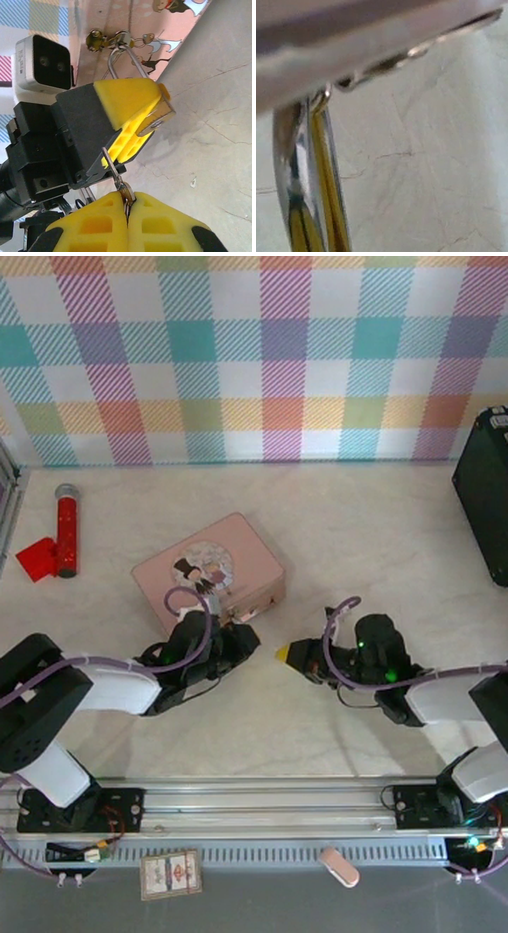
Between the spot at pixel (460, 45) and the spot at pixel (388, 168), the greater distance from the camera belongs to the spot at pixel (460, 45).
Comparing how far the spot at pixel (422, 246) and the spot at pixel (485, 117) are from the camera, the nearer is the spot at pixel (422, 246).
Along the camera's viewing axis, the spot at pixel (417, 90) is 21.4 centimetres out.
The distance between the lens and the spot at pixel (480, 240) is 26.8 centimetres.
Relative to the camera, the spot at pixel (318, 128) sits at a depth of 6.4 centimetres.
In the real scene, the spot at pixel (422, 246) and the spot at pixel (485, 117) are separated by 10.0 centimetres, point to point.
